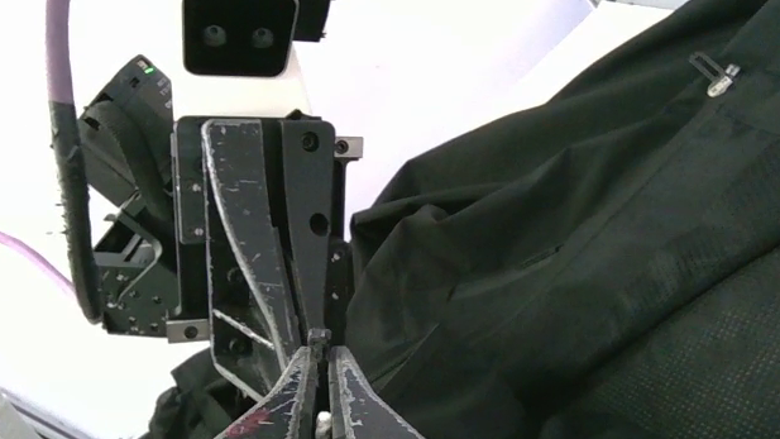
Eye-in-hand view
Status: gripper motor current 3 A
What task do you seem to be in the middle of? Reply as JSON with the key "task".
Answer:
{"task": "handling a dark garment, possibly to fold or arrange it"}
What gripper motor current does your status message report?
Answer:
The gripper motor current is reported as 3 A.
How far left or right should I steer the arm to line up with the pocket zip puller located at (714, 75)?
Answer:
21.8cm right.
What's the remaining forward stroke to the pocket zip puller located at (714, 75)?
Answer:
20.7cm.
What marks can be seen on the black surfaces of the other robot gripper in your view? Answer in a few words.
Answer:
Pale scratches and scuffs
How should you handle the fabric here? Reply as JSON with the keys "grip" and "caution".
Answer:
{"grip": "pinch a fold of the cloth gently between the fingertips", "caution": "avoid snagging the zip or pulling hard against the other gripper"}
